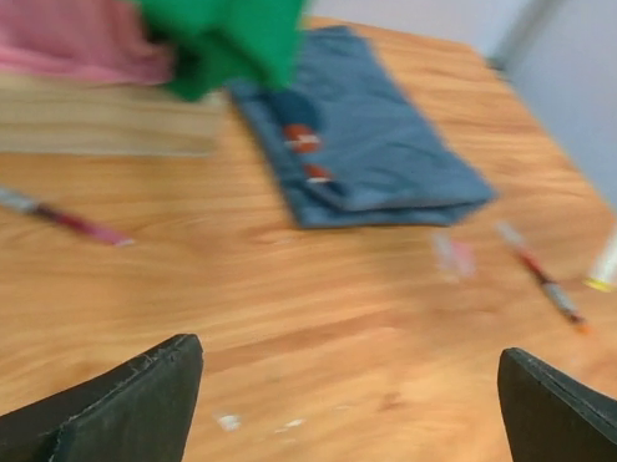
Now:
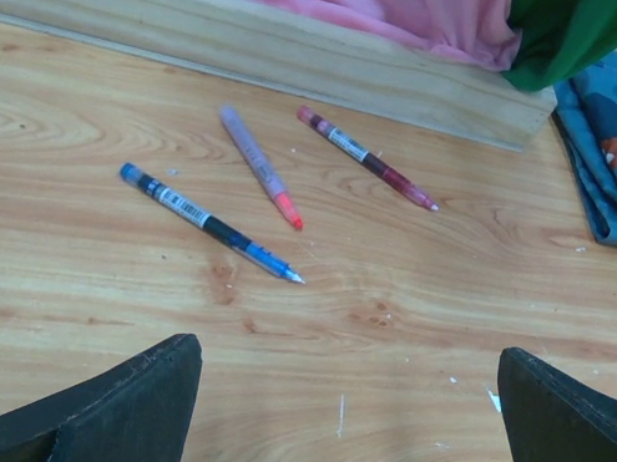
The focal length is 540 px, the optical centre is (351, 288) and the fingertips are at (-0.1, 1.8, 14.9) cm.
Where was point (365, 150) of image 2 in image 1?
[30, 198]
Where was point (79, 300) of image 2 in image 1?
out of view
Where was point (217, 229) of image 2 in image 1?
out of view
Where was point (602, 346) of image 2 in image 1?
[319, 329]
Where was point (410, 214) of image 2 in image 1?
[100, 257]
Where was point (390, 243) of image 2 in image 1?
[81, 296]
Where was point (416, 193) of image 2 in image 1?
[102, 232]
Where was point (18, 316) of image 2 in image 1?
out of view
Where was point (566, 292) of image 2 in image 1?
[279, 287]
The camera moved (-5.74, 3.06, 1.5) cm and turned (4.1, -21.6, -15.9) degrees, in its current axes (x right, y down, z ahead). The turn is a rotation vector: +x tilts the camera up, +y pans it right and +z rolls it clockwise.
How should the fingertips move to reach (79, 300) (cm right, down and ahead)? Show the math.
Match in image 1: out of view, so can't triangulate
Depth ~ 26.2 cm
Right of the camera = (x - centre x) * depth / focal length = (79 - 351) * 26.2 / 540 = -13.2 cm
Down from the camera = (y - centre y) * depth / focal length = (300 - 288) * 26.2 / 540 = 0.6 cm
From the fingertips = (right, down, depth) - fingertips = (-13.2, 0.6, 26.2) - (-0.1, 1.8, 14.9) = (-13.1, -1.2, 11.3) cm
Would the fingertips close on that exact spot? no
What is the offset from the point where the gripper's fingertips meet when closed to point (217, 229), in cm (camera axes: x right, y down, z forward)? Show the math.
Match in image 1: out of view, so can't triangulate
Depth ~ 30.0 cm
Right of the camera = (x - centre x) * depth / focal length = (217 - 351) * 30.0 / 540 = -7.4 cm
Down from the camera = (y - centre y) * depth / focal length = (229 - 288) * 30.0 / 540 = -3.3 cm
From the fingertips = (right, down, depth) - fingertips = (-7.4, -3.3, 30.0) - (-0.1, 1.8, 14.9) = (-7.3, -5.1, 15.1) cm
Would the fingertips close on that exact spot? no
